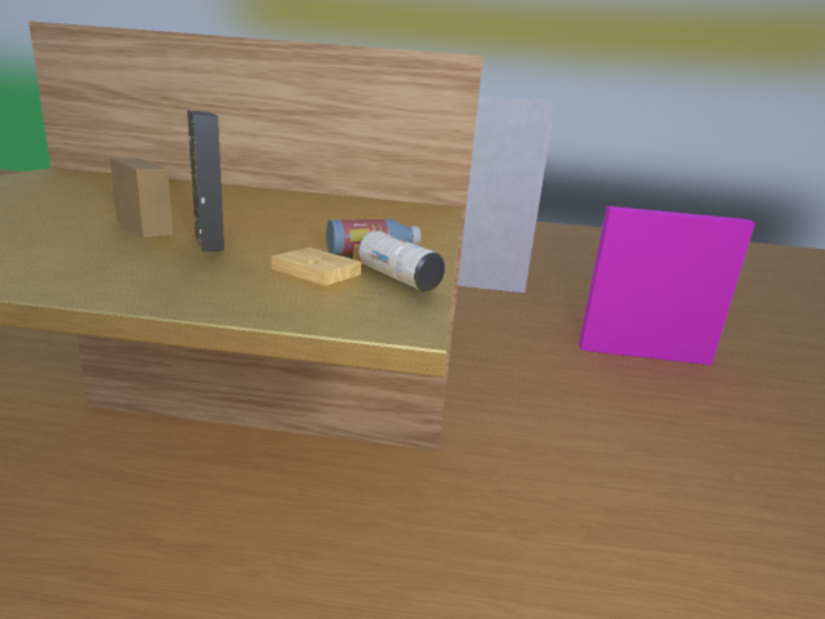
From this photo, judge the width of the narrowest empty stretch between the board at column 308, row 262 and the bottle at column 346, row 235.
0.032 m.
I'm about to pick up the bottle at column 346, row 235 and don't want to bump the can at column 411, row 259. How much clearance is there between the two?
0.037 m.
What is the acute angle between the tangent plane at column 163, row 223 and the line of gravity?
0 degrees.
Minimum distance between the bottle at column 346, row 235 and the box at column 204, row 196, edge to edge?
0.154 m.
